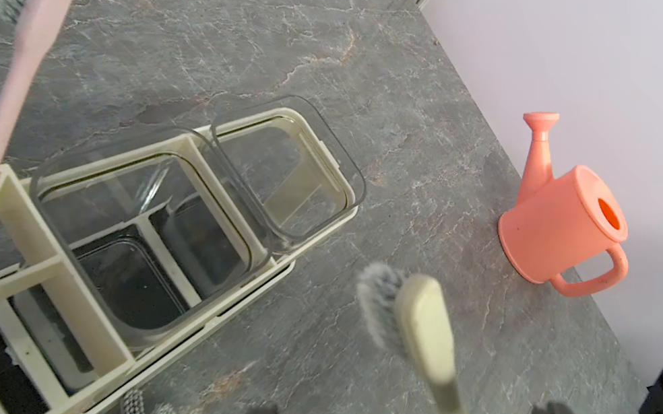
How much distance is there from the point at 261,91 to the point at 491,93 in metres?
0.45

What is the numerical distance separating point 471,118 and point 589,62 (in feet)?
0.62

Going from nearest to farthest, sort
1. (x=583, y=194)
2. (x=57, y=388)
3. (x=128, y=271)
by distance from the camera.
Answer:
(x=57, y=388) < (x=128, y=271) < (x=583, y=194)

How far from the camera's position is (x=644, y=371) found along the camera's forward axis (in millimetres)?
638

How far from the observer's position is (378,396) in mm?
347

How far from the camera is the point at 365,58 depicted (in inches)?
22.12

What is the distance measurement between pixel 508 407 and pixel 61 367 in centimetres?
35.5

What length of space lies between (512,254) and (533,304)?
59 mm

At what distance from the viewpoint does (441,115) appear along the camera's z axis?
61.0 centimetres

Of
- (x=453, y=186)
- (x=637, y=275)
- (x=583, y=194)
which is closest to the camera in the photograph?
(x=583, y=194)

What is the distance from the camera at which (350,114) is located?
491mm

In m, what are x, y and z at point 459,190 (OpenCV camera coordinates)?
(0.160, -0.020, 0.544)

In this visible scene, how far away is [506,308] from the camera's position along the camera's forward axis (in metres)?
0.48

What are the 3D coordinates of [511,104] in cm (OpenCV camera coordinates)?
(29.8, -15.9, 70.6)

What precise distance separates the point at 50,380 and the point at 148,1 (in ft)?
0.97

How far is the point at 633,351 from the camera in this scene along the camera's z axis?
0.64 meters

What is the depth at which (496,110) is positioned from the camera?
72.3cm

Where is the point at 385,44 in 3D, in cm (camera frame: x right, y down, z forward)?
(7.6, -21.1, 60.8)

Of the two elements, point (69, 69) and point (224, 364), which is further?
point (69, 69)

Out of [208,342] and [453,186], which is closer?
[208,342]

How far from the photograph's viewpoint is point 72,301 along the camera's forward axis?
0.18 m

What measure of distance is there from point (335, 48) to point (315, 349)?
337 millimetres

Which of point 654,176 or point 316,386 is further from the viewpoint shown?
point 654,176
